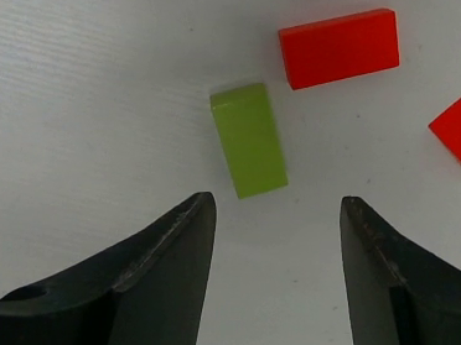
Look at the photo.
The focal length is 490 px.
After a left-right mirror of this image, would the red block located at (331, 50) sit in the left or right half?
left
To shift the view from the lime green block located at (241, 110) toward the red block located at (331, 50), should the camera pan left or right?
right
